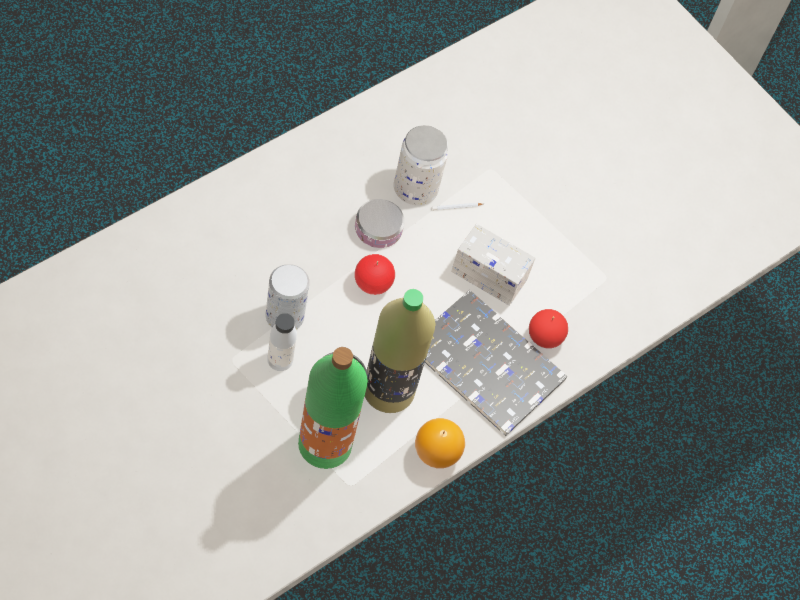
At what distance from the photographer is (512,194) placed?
2.874 meters

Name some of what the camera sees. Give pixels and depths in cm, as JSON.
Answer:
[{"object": "can", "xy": [287, 294], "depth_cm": 257.5}, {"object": "bottle", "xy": [399, 352], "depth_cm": 244.4}]

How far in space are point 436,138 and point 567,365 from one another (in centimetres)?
44.9

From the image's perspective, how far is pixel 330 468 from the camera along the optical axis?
2567 millimetres

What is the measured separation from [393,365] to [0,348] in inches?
25.68

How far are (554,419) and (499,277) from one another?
2.965 feet

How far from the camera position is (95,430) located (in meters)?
2.549

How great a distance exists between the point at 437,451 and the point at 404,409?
0.129 meters

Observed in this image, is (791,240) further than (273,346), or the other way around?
(791,240)

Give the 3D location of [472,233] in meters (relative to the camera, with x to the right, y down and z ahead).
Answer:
(0.124, -0.114, 2.731)

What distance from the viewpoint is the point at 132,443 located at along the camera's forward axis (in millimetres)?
2546

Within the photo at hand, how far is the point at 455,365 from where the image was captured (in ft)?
8.769

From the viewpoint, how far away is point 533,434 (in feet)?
11.536

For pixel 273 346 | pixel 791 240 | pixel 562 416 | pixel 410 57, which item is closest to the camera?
pixel 273 346

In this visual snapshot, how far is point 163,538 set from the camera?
247.4 centimetres

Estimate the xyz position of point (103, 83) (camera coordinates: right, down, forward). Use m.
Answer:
(-0.714, -0.521, 3.836)

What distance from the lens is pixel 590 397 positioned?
11.744 ft

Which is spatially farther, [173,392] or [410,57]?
[410,57]
